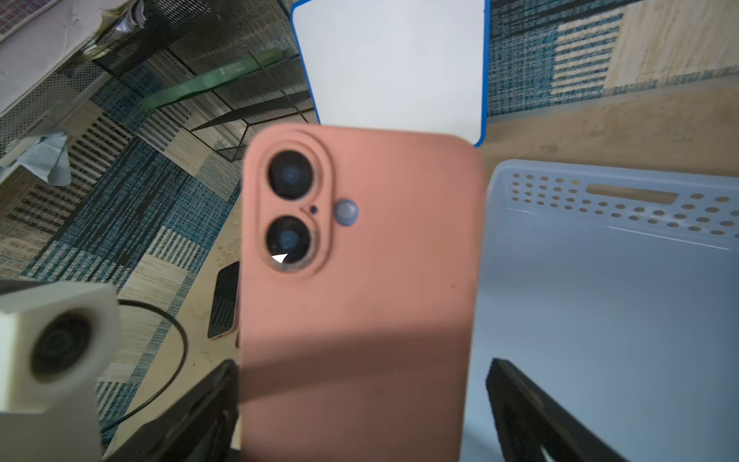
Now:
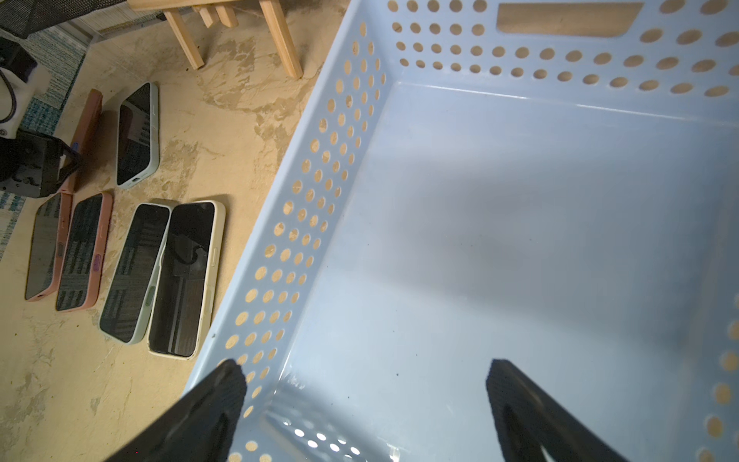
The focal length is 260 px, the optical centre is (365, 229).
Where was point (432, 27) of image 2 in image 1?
[541, 186]
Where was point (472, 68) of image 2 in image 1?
[566, 207]
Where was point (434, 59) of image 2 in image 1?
[538, 200]
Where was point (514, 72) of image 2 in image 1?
[597, 212]
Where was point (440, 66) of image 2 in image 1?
[542, 203]
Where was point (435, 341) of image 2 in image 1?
[563, 389]
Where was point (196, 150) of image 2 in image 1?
hidden
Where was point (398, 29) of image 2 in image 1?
[516, 184]
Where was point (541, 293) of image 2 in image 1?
[642, 358]
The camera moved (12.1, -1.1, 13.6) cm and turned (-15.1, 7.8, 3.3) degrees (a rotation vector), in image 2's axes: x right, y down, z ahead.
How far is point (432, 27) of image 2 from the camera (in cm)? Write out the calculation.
In image 1: (541, 186)
Lens distortion: small, but non-square pixels can throw off triangulation
Depth by eye: about 18.8 cm
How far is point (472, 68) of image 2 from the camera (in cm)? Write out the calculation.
In image 1: (566, 207)
Lens distortion: small, but non-square pixels can throw off triangulation
Depth by eye: about 20.3 cm
